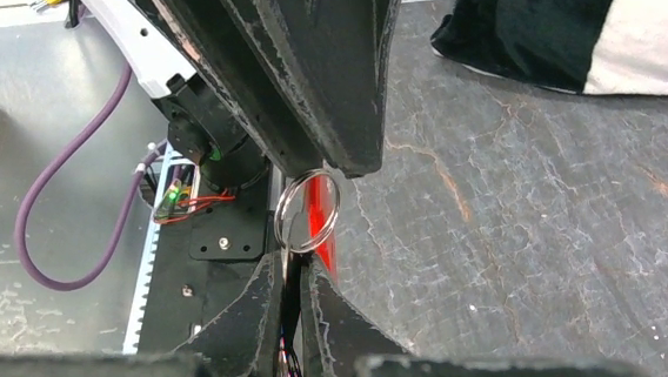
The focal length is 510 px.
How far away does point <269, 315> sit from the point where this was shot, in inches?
Approx. 3.7 in

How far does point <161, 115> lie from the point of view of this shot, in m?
Approx. 0.551 m

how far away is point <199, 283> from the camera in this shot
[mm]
Approx. 439 mm

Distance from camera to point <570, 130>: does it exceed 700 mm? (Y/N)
N

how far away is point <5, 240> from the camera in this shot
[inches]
Approx. 19.1 in

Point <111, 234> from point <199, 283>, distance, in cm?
Approx. 11.3 cm

